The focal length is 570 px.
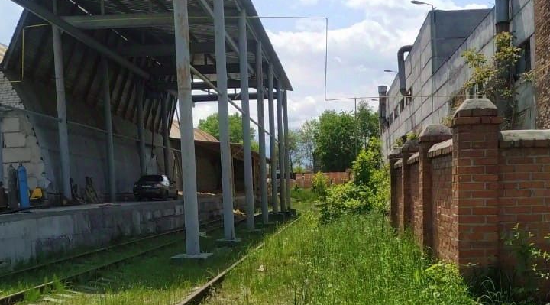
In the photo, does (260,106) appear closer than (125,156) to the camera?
Yes

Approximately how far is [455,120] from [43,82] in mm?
21721

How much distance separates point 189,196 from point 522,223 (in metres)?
7.38

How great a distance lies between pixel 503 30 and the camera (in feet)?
62.2

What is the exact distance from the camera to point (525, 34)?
57.5ft

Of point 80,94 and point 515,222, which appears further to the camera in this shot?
point 80,94

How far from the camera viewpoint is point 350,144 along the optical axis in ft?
230

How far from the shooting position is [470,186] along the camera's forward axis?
5.34 m

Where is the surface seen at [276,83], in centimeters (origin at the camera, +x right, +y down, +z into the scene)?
(9, -367, 3036)

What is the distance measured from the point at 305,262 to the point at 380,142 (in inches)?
1672

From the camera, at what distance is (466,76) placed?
2079cm

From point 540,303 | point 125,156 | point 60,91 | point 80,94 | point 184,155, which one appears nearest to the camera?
point 540,303

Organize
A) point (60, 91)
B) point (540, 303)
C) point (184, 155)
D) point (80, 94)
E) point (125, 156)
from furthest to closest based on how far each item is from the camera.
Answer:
point (125, 156), point (80, 94), point (60, 91), point (184, 155), point (540, 303)

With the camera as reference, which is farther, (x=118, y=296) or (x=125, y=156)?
(x=125, y=156)

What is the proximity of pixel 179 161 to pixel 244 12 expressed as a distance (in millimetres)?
25894

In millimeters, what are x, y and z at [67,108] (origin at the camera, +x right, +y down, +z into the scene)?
(-8823, -1887, 24737)

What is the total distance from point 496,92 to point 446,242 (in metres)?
13.9

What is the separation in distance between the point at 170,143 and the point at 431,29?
20.6m

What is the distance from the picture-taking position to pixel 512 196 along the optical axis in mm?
5359

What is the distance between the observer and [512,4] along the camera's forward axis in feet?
61.4

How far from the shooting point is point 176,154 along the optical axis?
42035 millimetres

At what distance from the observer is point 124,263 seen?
38.7 ft

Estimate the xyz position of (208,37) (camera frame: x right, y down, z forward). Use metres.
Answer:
(-2.83, -4.95, 24.73)
